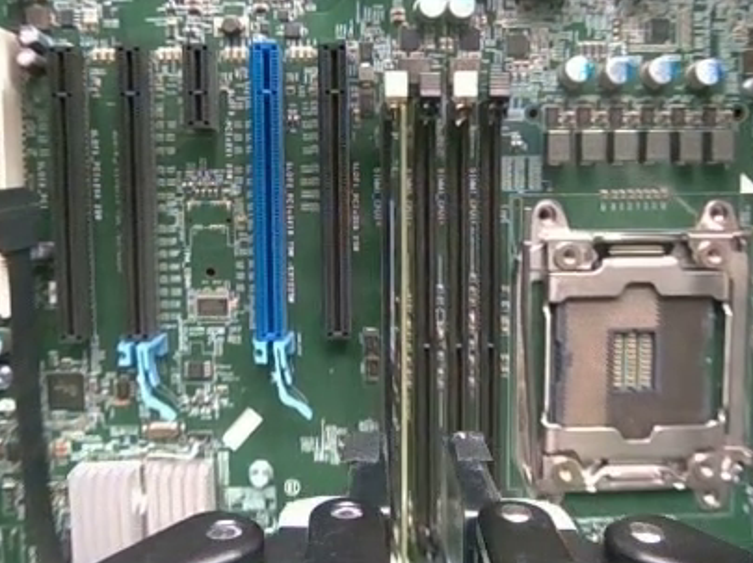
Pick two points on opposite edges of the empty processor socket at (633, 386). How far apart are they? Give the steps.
Real size ~ 8.4 cm
Edge pixels: (633, 233), (633, 489)
Size in pixels = 489 - 233 = 256 px
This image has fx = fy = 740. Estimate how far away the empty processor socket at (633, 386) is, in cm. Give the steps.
Distance from the camera = focal length * real size / size in pixels = 740 * 8.4 / 256 = 24.3 cm
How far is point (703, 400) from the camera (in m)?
0.239
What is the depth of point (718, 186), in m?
0.238
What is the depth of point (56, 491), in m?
0.238
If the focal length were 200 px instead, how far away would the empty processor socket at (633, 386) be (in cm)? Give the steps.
Distance from the camera = focal length * real size / size in pixels = 200 * 8.4 / 256 = 6.6 cm
